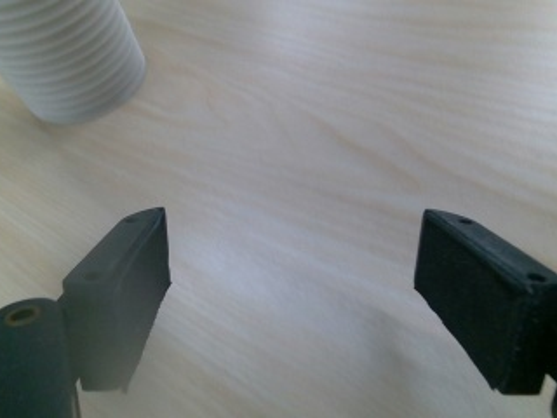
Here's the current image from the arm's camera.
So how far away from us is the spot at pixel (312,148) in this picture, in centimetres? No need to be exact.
18 centimetres

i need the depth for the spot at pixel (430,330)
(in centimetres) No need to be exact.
13 centimetres

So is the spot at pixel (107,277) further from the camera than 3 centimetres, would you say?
yes

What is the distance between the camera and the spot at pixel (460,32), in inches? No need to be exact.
8 inches

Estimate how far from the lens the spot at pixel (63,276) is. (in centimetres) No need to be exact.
15 centimetres

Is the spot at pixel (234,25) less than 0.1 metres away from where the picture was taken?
no

